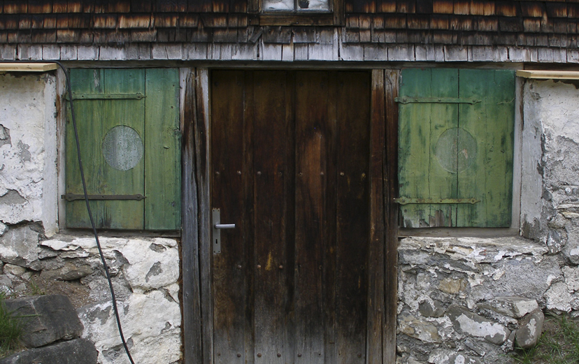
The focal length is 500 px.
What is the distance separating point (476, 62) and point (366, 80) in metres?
0.72

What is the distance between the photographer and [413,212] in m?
3.29

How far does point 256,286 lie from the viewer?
11.4 ft

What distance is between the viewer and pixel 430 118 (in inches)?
129

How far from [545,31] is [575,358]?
205cm

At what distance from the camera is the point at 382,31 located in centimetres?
321

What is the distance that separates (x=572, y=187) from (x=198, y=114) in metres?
2.44

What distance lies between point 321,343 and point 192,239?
1.16 metres

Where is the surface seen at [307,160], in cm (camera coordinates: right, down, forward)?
(12, -15, 342)

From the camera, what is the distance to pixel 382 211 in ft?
10.8

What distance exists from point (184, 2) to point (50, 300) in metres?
2.04

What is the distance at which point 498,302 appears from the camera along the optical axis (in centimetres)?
306

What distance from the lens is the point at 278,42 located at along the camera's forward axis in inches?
127

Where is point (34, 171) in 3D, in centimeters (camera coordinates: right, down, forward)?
(-163, -7, 324)

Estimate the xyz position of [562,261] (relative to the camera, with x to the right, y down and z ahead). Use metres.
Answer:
(1.73, 0.51, 3.10)

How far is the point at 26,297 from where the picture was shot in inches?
121

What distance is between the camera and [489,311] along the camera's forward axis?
306cm

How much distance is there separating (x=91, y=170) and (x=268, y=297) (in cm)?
147
